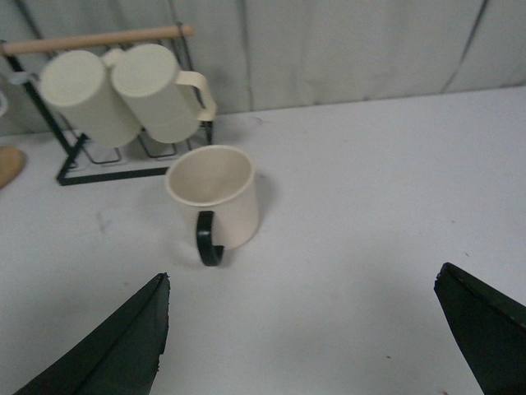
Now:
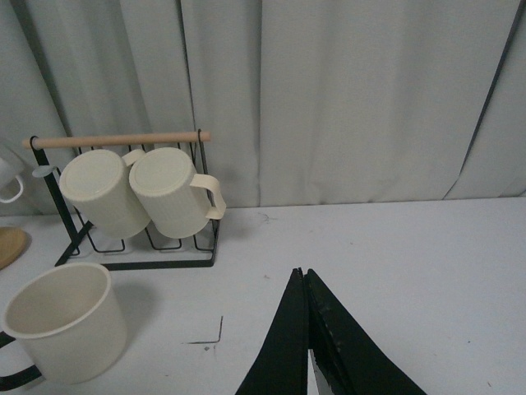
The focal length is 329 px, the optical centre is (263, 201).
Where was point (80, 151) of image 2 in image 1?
[56, 55]
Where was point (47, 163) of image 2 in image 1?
[23, 69]
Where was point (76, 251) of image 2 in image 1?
[74, 164]
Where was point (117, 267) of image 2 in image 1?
[115, 177]
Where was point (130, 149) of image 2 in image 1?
[108, 49]
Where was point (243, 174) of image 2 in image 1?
[233, 76]
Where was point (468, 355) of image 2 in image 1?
[451, 232]
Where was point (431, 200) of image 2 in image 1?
[429, 94]
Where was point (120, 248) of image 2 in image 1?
[116, 158]
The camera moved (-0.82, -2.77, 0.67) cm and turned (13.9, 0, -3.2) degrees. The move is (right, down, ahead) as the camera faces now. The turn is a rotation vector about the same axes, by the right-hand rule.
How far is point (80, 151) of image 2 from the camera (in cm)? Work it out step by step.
Same point in image 1: (56, 55)
Lens distortion: small
Without the rotation = (56, 55) rotated by (-13.9, 0, 3.2) degrees = (77, 133)
Disparity in y = 133 - 151 = -18 px
Pixels from centre = 133 - 201 = -68 px
Depth = (focal length · move down - pixels from centre · move ahead) / disparity = (329 · (-2.77) - (-68) · 0.67) / (-18) = (-911.33 - (-45.56)) / (-18) = -865.77 / (-18) = 48.1 cm
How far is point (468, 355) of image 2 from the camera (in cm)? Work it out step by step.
Same point in image 1: (451, 232)
Lens distortion: small
Without the rotation = (451, 232) rotated by (-13.9, 0, 3.2) degrees = (458, 327)
Disparity in y = 327 - 355 = -28 px
Pixels from centre = 327 - 201 = 126 px
Depth = (focal length · move down - pixels from centre · move ahead) / disparity = (329 · (-2.77) - 126 · 0.67) / (-28) = (-911.33 - 84.42) / (-28) = -995.75 / (-28) = 35.6 cm
